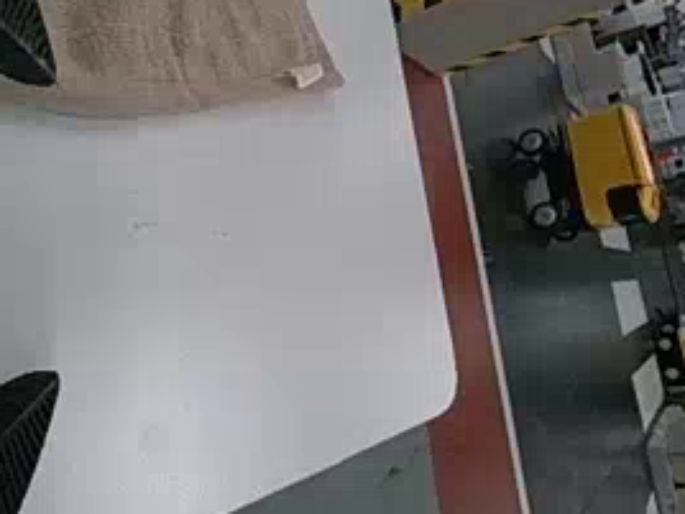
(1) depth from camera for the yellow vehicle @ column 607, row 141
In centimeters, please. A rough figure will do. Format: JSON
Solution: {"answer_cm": 354}
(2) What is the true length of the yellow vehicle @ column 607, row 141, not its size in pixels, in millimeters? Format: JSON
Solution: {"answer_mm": 741}
